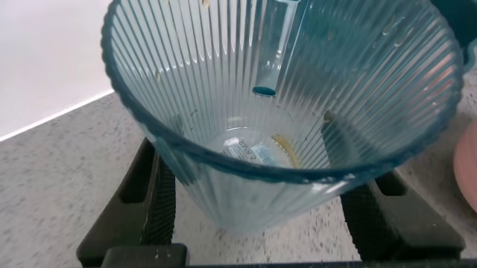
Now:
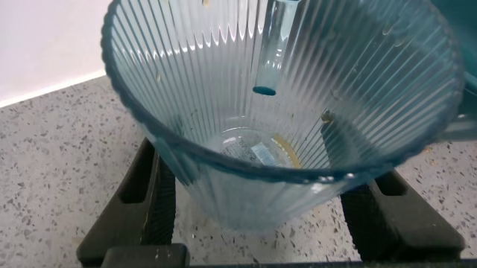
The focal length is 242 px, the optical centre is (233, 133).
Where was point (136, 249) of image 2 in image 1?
on the gripper
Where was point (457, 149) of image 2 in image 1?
hidden
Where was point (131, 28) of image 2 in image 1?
on the gripper
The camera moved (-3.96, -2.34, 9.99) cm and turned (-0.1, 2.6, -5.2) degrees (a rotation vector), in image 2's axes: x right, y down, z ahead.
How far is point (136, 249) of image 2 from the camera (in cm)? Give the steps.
Same point in image 1: it moves with the camera, so can't triangulate
Depth by eye ≈ 6.1 cm
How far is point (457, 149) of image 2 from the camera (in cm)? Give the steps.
Same point in image 1: hidden, so can't triangulate
Depth by eye ≈ 19.4 cm
